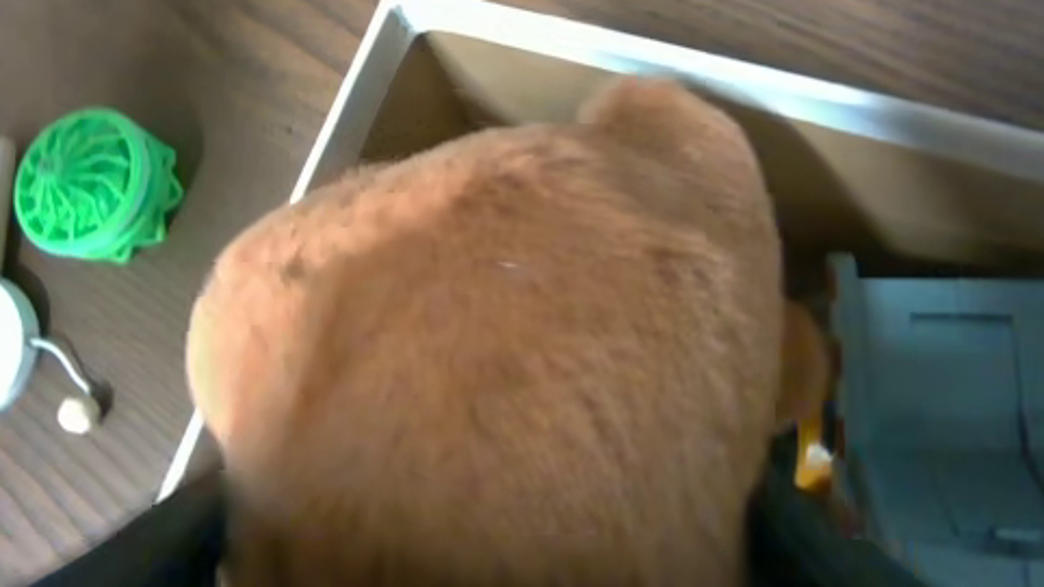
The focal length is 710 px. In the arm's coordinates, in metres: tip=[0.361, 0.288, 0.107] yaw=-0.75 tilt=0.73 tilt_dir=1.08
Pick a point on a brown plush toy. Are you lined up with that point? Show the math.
Brown plush toy: at (499, 367)
Spot straight below the gripper: (490, 491)
Error right in the picture: about 0.008 m
Error up in the picture: about 0.014 m
Picture right, in the arm's axes = (cos(yaw), sin(yaw)) = (cos(-0.75), sin(-0.75)) = (0.732, -0.682)
Picture up, in the arm's axes = (-sin(yaw), cos(yaw)) = (0.682, 0.732)
Move = error right * picture right + error up * picture up = 0.008 * (0.732, -0.682) + 0.014 * (0.682, 0.732) = (0.015, 0.005) m
Target = tip + move = (0.361, 0.288) + (0.015, 0.005) = (0.376, 0.293) m
Length of the move = sqrt(0.015^2 + 0.005^2) = 0.016 m
Lined up (within 0.02 m)? 0.016 < 0.02, so yes
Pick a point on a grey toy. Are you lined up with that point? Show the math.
Grey toy: at (986, 412)
Spot straight below the gripper: (490, 491)
Error right in the picture: about 0.081 m
Error up in the picture: about 0.011 m
Picture right, in the arm's axes = (cos(yaw), sin(yaw)) = (cos(-0.75), sin(-0.75)) = (0.732, -0.682)
Picture up, in the arm's axes = (-sin(yaw), cos(yaw)) = (0.682, 0.732)
Move = error right * picture right + error up * picture up = 0.081 * (0.732, -0.682) + 0.011 * (0.682, 0.732) = (0.067, -0.047) m
Target = tip + move = (0.361, 0.288) + (0.067, -0.047) = (0.428, 0.241) m
Length of the move = sqrt(0.067^2 + (-0.047)^2) = 0.082 m
Lined up (within 0.02 m)? 0.082 >= 0.02, so no
